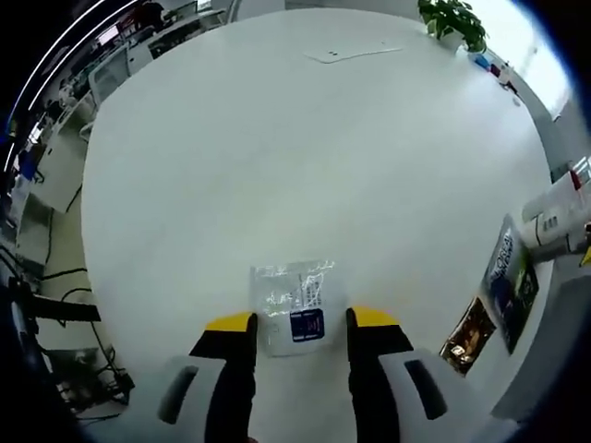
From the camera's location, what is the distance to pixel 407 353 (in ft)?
0.184

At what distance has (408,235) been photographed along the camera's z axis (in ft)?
0.460

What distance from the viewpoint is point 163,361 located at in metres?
0.109

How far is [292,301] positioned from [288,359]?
0.045 metres

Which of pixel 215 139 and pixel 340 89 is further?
pixel 340 89

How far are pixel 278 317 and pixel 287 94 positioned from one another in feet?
0.760

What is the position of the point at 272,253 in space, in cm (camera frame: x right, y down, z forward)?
(-1.9, 2.3, 14.0)

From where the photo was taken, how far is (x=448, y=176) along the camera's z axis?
0.158 m

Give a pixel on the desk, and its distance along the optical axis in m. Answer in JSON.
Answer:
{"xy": [277, 138], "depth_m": 0.174}

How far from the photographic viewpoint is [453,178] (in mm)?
157

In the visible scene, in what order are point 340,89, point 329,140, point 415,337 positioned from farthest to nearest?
point 340,89 > point 329,140 > point 415,337

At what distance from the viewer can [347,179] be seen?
0.516 ft

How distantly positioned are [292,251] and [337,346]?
7.8 cm

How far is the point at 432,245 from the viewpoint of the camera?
137mm

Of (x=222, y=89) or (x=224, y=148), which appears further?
(x=222, y=89)

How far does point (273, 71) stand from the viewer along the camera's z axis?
22.2 cm

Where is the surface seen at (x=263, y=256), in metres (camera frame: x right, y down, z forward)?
(-0.026, 0.025, 0.139)

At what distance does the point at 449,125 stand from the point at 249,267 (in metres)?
0.298
